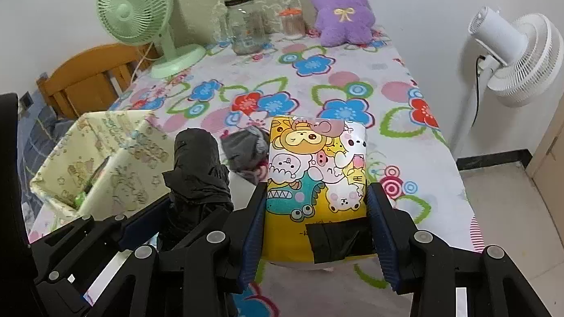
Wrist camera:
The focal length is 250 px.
### Tell me how wide the cartoon-print tissue pack is.
It's about 4.4 centimeters across.

### In this image, which is closer: the cartoon-print tissue pack or the white floor fan?
The cartoon-print tissue pack, by the look of it.

